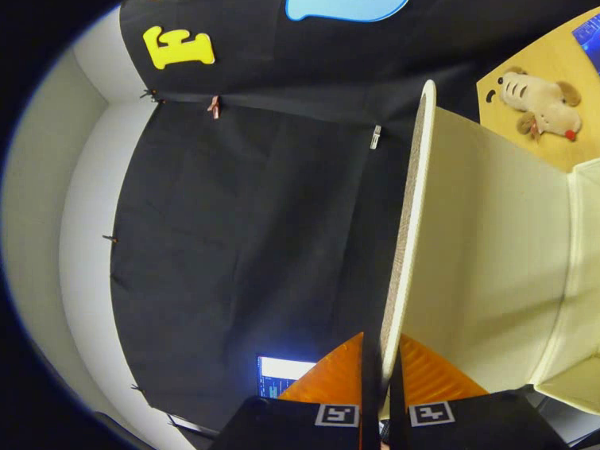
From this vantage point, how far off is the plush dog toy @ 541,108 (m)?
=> 0.270 meters
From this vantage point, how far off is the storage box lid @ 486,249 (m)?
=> 0.144 meters
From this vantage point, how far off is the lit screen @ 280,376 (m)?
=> 0.805 meters
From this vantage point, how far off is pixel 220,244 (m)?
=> 0.947 meters
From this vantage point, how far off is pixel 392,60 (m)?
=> 0.638 meters
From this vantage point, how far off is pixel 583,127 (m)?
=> 0.208 meters
